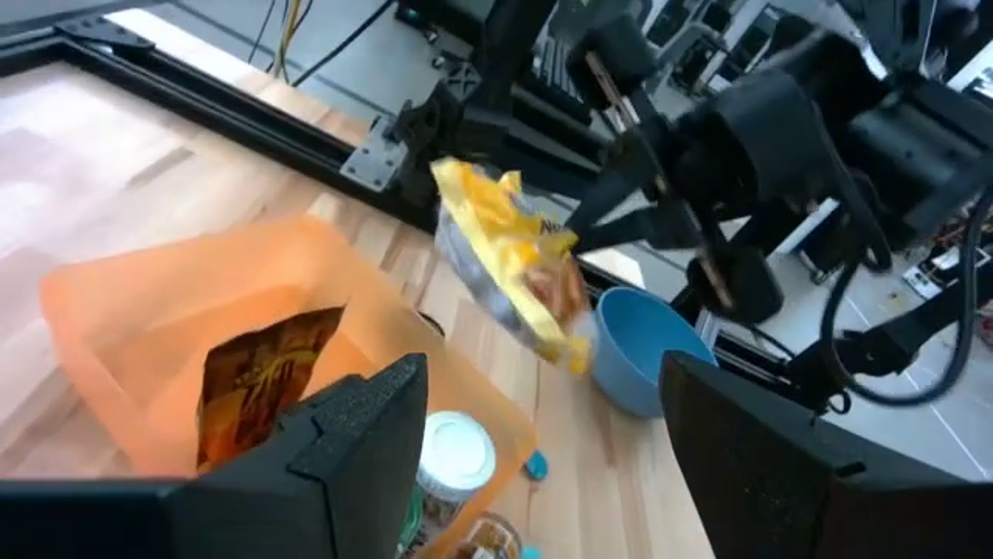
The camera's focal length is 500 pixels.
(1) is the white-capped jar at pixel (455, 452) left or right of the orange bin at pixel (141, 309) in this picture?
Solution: right
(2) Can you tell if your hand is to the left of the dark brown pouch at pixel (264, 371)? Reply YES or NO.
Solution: NO.
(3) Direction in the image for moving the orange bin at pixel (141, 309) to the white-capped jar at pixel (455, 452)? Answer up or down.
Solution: down
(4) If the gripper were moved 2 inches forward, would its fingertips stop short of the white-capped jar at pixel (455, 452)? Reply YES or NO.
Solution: YES.
